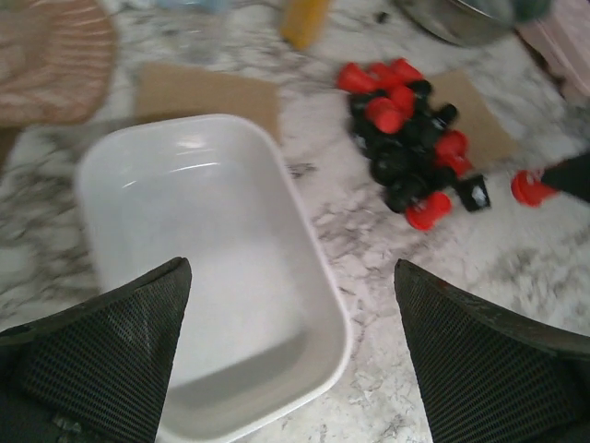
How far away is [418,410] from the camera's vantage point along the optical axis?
332 mm

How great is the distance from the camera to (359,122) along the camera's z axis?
0.421 meters

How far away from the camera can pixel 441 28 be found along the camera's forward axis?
1.743 ft

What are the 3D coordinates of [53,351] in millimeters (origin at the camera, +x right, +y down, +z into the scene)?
(-45, 24, 67)

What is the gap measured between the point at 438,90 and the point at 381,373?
1.234 ft

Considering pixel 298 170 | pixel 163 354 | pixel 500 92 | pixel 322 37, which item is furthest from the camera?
pixel 500 92

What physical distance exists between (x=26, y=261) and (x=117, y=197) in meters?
0.087

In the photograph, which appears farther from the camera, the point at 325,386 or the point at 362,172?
the point at 362,172

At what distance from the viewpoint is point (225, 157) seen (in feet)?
1.180

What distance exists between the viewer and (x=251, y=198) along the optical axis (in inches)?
14.36

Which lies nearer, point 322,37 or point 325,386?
point 325,386

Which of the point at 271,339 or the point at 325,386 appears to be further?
the point at 271,339

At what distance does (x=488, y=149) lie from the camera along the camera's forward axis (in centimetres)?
48.7

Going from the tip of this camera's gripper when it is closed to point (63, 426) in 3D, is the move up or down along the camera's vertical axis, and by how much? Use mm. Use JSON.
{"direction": "down", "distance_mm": 24}

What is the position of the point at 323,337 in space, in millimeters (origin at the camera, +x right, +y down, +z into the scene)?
(24, 97, 308)

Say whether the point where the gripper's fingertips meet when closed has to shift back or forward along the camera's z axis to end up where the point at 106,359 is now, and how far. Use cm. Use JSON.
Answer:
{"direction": "back", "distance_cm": 6.4}

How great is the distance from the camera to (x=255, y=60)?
0.438 m

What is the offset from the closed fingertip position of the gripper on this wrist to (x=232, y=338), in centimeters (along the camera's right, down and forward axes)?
(-4.7, 8.2, 16.2)

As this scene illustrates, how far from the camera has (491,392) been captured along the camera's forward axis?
75mm

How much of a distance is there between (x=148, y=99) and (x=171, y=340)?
12.24 inches

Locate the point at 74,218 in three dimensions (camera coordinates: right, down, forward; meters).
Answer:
(-0.193, -0.004, 0.314)

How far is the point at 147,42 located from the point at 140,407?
41.0cm

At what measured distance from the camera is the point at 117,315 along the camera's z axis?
91 millimetres

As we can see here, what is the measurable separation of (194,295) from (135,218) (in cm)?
9.0

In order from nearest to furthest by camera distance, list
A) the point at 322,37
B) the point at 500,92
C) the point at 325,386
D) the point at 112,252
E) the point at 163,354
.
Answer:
the point at 163,354 → the point at 325,386 → the point at 112,252 → the point at 322,37 → the point at 500,92

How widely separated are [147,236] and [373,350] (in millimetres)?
234

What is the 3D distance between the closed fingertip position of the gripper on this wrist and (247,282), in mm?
190
